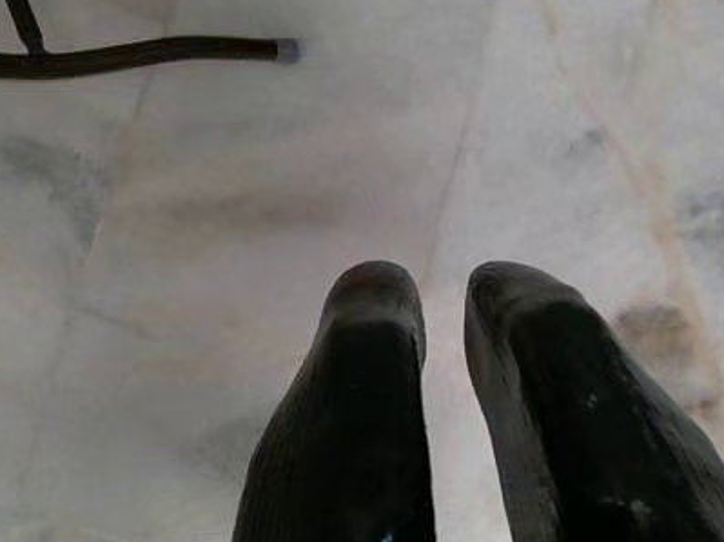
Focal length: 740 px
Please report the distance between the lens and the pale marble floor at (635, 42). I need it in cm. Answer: About 72.0 cm.
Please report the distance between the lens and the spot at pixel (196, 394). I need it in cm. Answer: About 69.7 cm.
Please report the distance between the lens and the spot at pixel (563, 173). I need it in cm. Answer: About 70.3 cm.
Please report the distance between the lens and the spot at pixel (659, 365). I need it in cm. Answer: About 66.7 cm.
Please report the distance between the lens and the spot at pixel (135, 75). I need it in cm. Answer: About 77.7 cm.
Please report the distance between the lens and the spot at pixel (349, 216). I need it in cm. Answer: About 71.6 cm.
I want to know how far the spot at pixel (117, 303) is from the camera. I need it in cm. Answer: About 72.3 cm.
